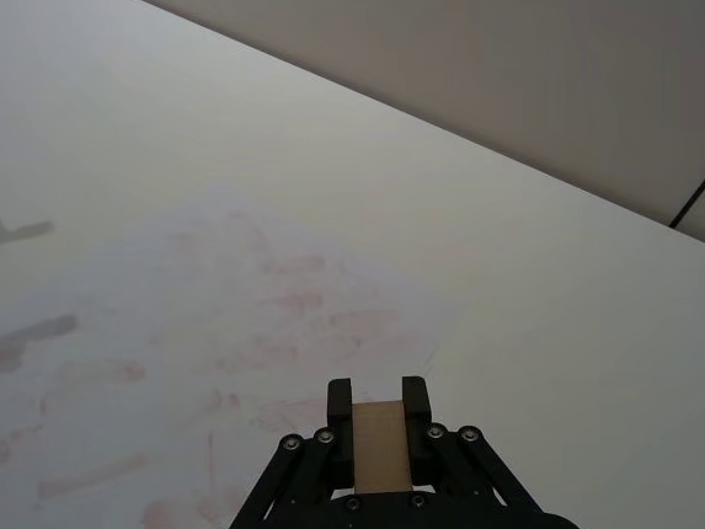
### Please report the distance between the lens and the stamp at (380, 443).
15.3 centimeters, roughly.

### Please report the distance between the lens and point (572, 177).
42.7 centimeters, roughly.

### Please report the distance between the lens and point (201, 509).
21.4 centimeters, roughly.

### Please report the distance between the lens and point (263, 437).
24.1 centimeters, roughly.

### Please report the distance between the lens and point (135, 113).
41.5 centimeters, roughly.

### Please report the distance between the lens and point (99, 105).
41.6 centimeters, roughly.

